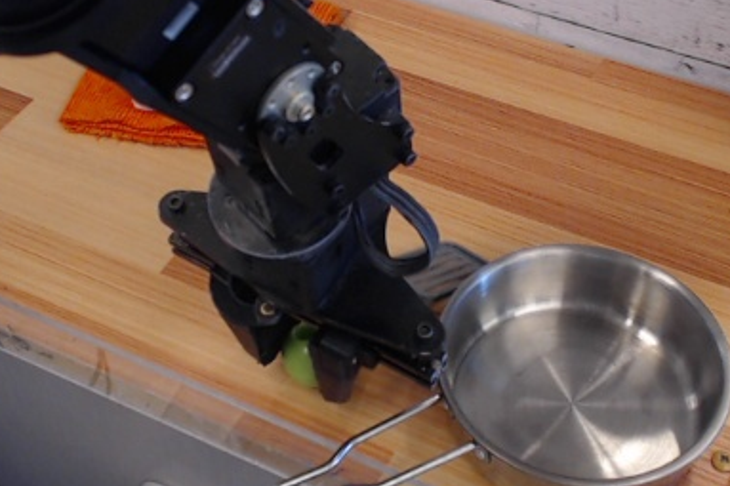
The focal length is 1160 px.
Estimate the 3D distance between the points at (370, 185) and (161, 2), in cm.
10.3
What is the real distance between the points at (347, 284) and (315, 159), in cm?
8.8
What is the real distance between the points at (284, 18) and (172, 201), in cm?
15.0
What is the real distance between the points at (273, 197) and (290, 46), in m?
0.057
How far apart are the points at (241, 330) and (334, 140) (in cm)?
12.1
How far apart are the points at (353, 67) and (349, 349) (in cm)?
10.1
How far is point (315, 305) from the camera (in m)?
0.345
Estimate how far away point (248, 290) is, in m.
0.373
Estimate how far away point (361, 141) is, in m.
0.285
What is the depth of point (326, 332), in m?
0.365
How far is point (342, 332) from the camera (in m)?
0.361
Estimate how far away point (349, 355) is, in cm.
35.7
